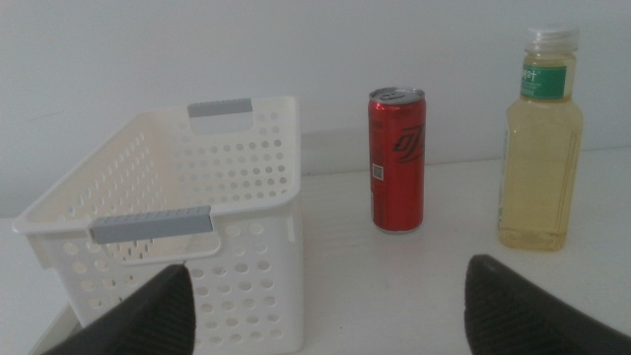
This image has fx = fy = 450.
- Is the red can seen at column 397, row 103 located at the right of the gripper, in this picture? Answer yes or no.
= yes
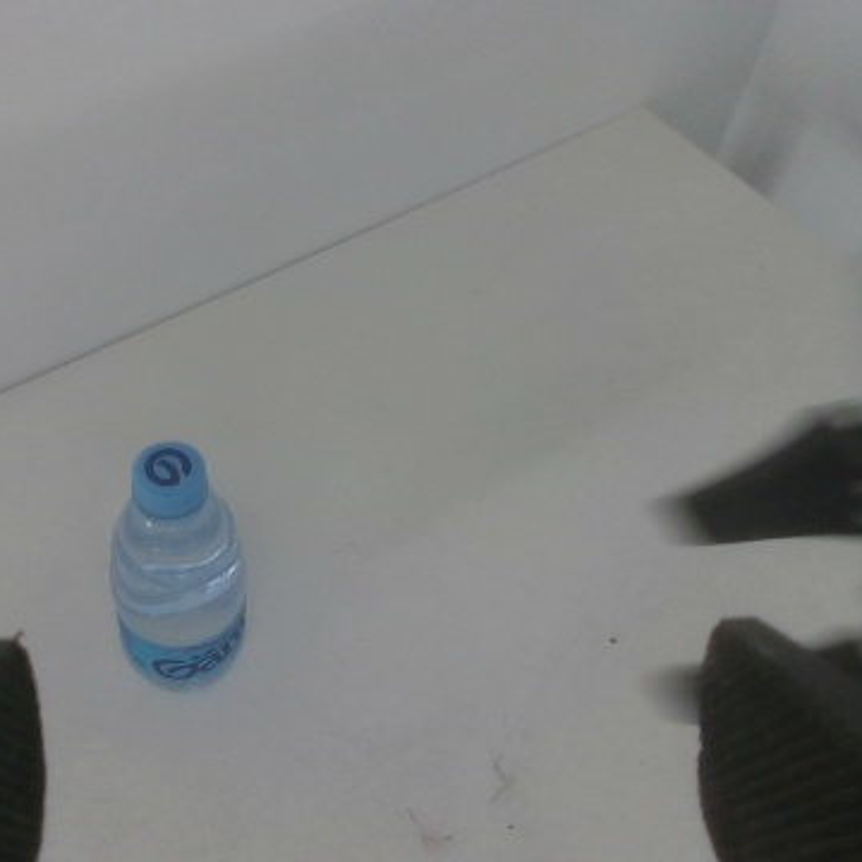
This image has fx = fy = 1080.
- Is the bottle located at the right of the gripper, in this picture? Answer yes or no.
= no
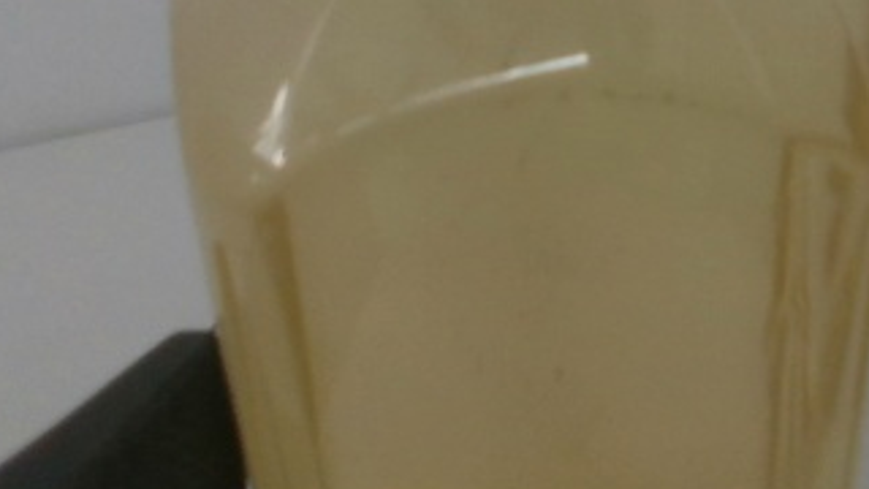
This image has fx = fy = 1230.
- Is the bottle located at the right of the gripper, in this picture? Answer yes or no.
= no
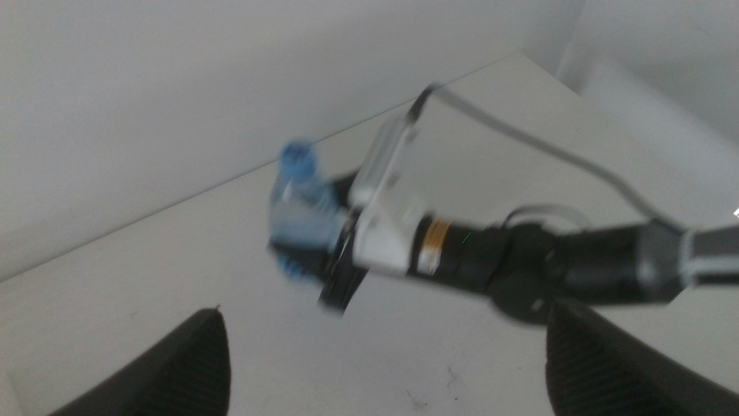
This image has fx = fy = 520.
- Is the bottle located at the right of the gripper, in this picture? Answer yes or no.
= no
